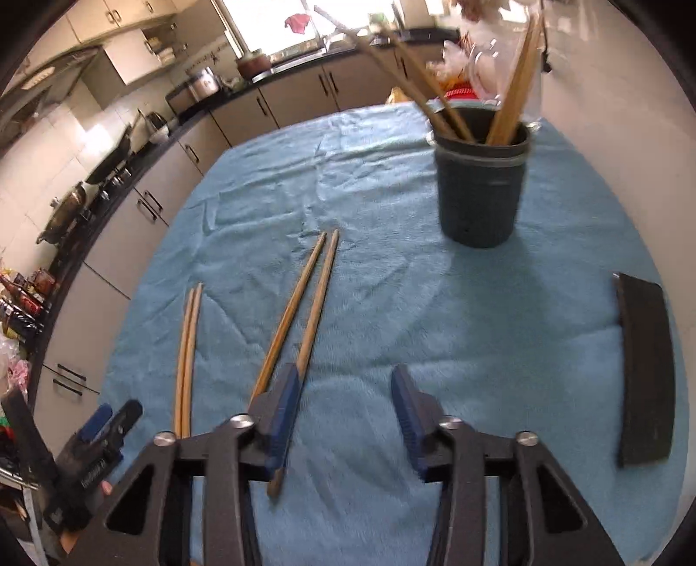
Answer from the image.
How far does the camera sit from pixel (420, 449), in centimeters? 6.0cm, roughly.
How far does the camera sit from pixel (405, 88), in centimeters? 14.2cm, roughly.
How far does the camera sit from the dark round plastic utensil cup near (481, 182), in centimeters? 15.9cm, roughly.
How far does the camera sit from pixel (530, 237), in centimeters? 20.2cm, roughly.
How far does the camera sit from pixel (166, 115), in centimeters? 130.6cm, roughly.
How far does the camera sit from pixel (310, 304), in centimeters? 22.5cm, roughly.
